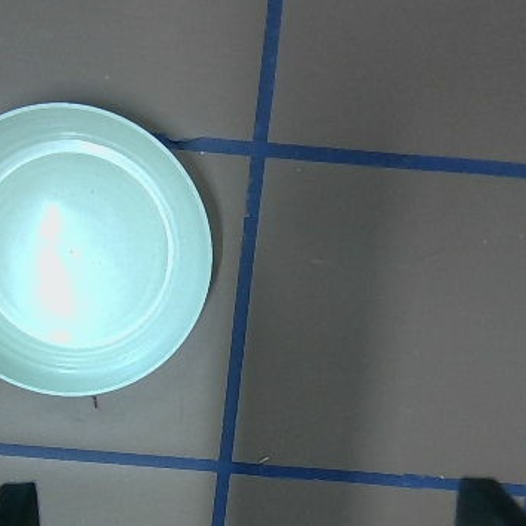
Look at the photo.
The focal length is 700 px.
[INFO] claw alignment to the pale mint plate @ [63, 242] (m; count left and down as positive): [0.11, -0.03]
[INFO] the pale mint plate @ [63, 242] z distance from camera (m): 0.48
